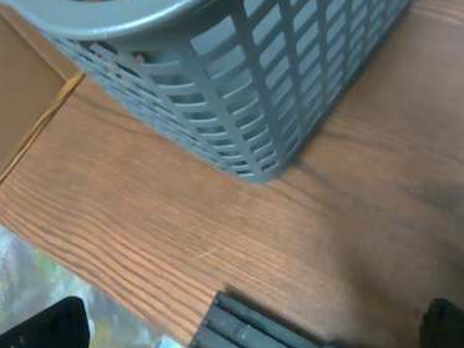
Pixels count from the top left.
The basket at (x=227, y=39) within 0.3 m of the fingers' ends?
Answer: Yes.
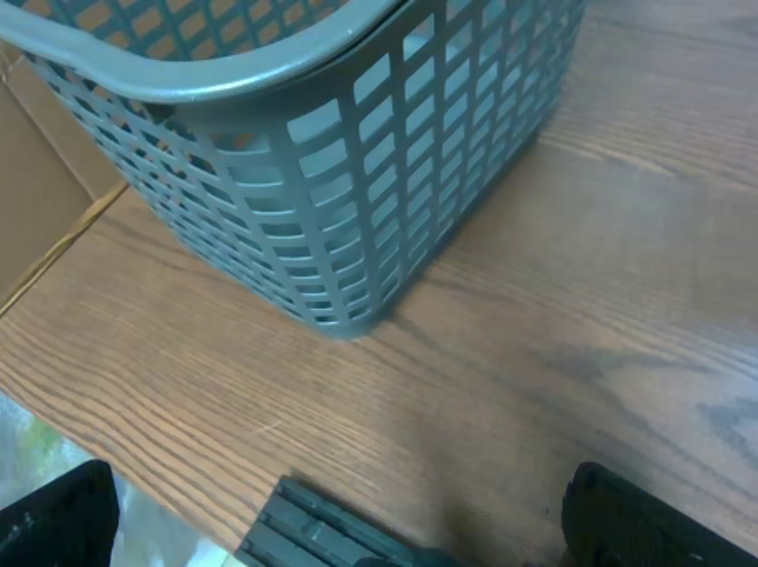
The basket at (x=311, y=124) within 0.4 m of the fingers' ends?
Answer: Yes.
